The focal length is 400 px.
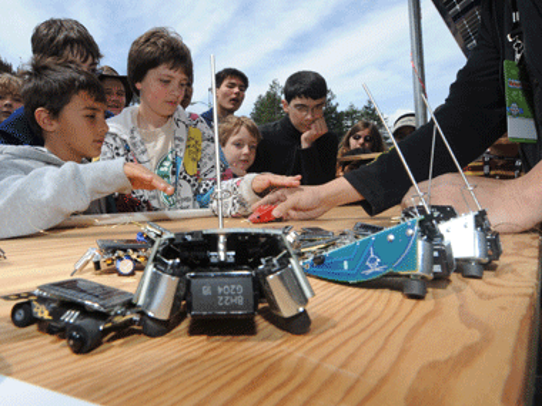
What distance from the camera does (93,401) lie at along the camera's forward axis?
11.3 inches

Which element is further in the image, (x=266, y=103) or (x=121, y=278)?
(x=266, y=103)

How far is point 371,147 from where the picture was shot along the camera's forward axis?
5365 millimetres

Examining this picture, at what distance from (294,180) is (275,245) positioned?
3.63ft

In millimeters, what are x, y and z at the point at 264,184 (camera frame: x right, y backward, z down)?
(-36, -1678, -80)

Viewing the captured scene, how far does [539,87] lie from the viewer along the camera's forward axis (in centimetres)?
123

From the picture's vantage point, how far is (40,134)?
169cm

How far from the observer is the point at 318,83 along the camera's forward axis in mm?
3385

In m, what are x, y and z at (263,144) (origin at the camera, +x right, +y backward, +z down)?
(-0.08, -3.46, -0.51)

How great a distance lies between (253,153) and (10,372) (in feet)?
9.39

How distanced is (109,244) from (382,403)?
23.3 inches

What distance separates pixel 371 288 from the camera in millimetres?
659

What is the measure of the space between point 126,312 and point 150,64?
76.2 inches

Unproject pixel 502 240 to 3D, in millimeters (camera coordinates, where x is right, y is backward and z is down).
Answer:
(562, -1093, 87)

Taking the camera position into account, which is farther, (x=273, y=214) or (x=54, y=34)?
(x=54, y=34)

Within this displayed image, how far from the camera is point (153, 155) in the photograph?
6.75ft

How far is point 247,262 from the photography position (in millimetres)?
508

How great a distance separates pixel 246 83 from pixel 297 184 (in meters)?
2.52

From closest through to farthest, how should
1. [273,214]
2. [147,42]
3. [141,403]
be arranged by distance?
[141,403] → [273,214] → [147,42]

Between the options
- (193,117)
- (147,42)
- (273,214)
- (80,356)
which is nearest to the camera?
(80,356)

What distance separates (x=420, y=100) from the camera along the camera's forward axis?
11.5 feet

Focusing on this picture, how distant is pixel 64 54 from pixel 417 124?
2.82m

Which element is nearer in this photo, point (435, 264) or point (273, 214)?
point (435, 264)
